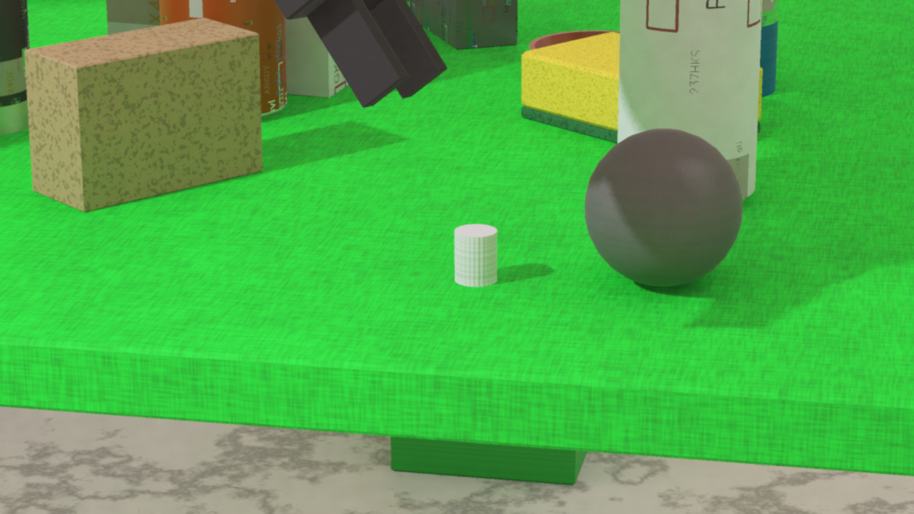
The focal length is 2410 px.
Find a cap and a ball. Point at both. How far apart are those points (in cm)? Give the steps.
Cap: pixel (475, 255), depth ≈ 102.1 cm
Ball: pixel (663, 207), depth ≈ 98.6 cm
Difference across the image ≈ 7.9 cm
Depth difference = 102.1 - 98.6 = 3.5 cm
Distance = sqrt(difference across the image^2 + depth difference^2) = sqrt(7.9^2 + 3.5^2) = 8.6 cm
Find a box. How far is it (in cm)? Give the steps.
Position in the image: (143, 113)
Edge pixels: (29, 135), (260, 94)
Size in pixels = sqrt((260 - 29)^2 + (135 - 94)^2) = 235 px
Physical size ≈ 11.3 cm
Distance from the camera = focal length * physical size / size in pixels = 2410 * 11.3 / 235 = 115.9 cm
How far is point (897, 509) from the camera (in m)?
2.80
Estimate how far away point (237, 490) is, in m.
2.85
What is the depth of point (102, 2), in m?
1.56
